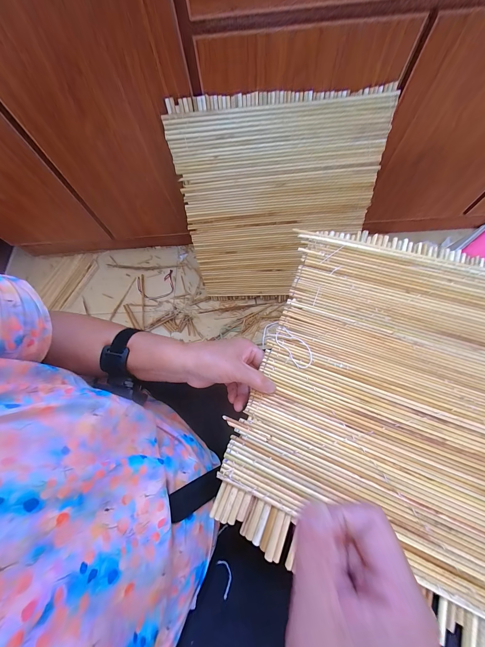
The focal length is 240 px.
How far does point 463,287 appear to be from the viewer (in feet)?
1.001

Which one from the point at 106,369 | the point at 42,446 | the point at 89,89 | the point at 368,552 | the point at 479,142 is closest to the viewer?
the point at 368,552

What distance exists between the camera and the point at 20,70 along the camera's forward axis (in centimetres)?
40.5

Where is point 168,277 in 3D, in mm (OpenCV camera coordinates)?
(-263, -162, 844)

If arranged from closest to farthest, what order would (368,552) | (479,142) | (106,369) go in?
1. (368,552)
2. (106,369)
3. (479,142)

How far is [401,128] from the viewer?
1.761 feet

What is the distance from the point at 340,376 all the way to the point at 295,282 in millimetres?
143

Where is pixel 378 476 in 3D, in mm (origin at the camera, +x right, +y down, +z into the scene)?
(139, 156, 243)

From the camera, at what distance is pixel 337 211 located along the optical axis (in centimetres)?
59.9

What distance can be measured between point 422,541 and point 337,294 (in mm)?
266

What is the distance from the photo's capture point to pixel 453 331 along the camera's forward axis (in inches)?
11.30

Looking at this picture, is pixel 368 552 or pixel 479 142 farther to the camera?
pixel 479 142

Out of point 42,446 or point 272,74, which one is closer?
point 42,446

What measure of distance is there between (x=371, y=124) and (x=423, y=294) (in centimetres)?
41.2

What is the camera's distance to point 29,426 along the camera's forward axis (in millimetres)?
181

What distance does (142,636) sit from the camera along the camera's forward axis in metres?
0.203

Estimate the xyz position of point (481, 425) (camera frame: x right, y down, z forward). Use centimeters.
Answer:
(24.8, 10.6, 24.6)

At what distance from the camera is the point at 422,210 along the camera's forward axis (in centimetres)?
73.0

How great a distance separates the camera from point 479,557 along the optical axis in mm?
208

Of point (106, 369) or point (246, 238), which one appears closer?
point (106, 369)

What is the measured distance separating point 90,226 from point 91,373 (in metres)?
0.635

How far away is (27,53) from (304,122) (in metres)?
0.486

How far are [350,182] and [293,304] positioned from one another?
1.361ft
